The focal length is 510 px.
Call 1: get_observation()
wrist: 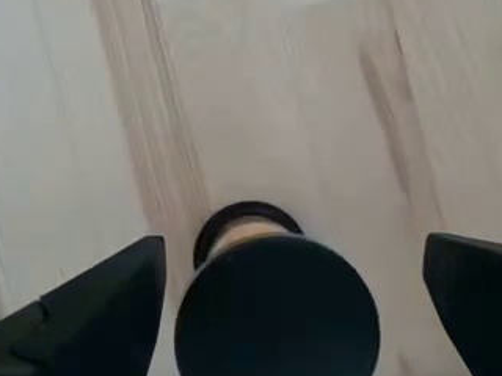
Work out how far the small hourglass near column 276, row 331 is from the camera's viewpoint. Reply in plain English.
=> It's roughly 11.0 centimeters from the lens.
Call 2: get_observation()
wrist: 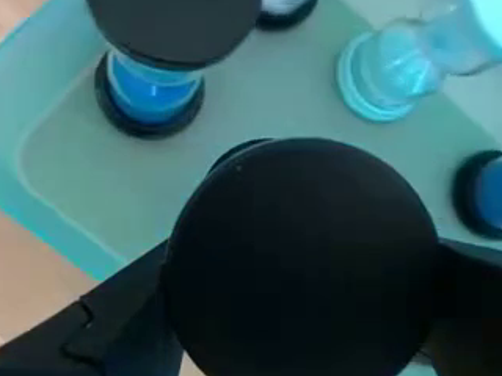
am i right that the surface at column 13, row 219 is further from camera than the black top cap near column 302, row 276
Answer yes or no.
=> Yes.
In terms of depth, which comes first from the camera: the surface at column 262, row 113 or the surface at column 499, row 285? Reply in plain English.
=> The surface at column 499, row 285, it seems.
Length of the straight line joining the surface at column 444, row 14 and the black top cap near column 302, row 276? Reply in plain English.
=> Approximately 13.0 centimeters.
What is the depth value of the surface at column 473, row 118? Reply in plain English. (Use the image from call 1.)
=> I'd say 21.4 centimeters.
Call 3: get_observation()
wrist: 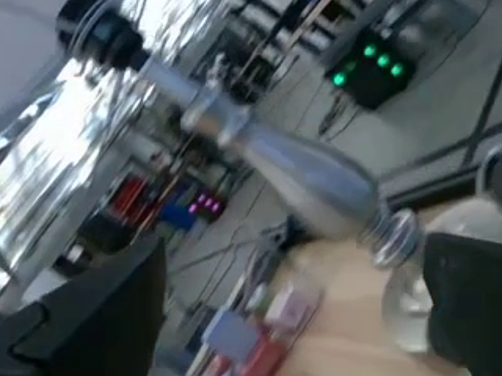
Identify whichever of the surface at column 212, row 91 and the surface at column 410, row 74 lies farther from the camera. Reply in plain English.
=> the surface at column 410, row 74
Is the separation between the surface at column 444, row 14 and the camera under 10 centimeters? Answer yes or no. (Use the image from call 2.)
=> No.
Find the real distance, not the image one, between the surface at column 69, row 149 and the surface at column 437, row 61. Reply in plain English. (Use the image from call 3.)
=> 295.7 centimeters
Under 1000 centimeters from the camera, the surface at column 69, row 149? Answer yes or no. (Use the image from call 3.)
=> Yes.
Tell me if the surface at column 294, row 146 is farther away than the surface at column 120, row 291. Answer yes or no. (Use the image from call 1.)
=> Yes.
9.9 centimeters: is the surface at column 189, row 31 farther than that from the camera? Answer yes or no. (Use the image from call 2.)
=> Yes.
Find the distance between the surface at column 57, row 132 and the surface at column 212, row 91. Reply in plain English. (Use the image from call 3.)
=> Around 426.7 centimeters.
